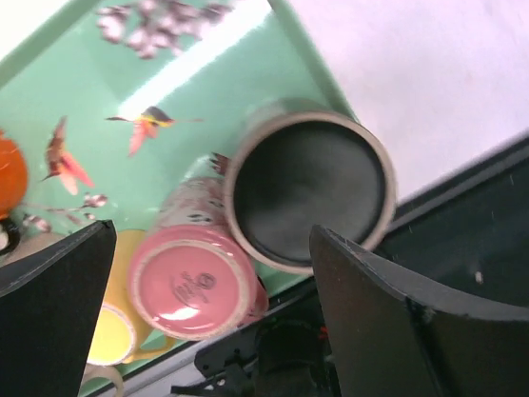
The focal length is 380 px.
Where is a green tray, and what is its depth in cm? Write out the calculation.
Location: (257, 59)
Endpoints: (24, 153), (290, 7)
Apparent size = sqrt((290 - 24)**2 + (153 - 7)**2) = 303 px
Real size ~ 26.6 cm
Distance from the camera = focal length * real size / apparent size = 380 * 26.6 / 303 = 33.4 cm
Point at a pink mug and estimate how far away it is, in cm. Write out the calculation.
Location: (193, 286)
Endpoints: (128, 287), (236, 244)
Apparent size = sqrt((236 - 128)**2 + (287 - 244)**2) = 116 px
Real size ~ 7.6 cm
Distance from the camera = focal length * real size / apparent size = 380 * 7.6 / 116 = 24.9 cm
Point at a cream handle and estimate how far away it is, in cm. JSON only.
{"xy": [108, 373], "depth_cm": 38.5}
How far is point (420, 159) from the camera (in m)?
0.322
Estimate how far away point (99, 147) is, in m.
0.337
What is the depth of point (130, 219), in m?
0.355
